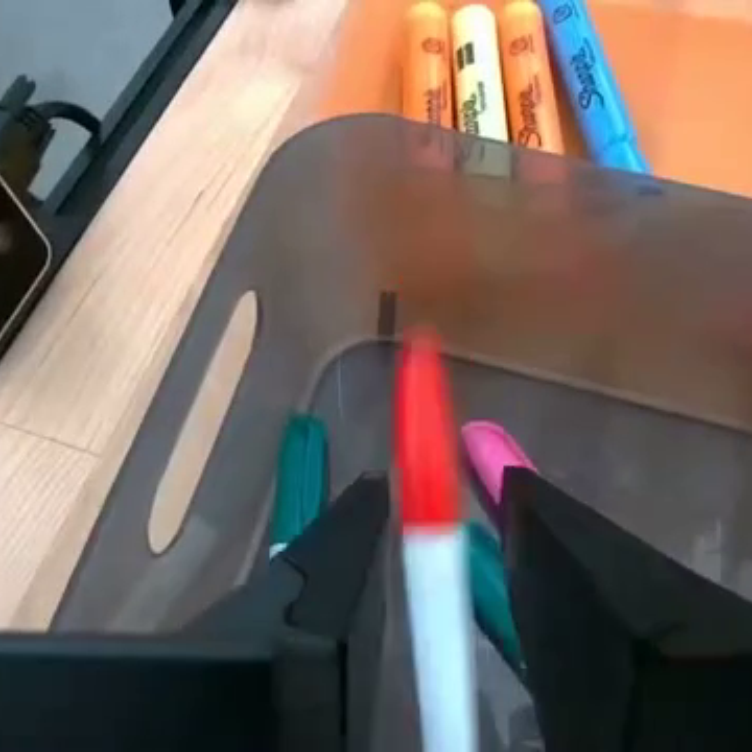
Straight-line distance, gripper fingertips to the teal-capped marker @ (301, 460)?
7.2 centimetres.
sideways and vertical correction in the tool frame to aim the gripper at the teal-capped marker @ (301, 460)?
Left by 2.9 centimetres, then down by 2.5 centimetres.
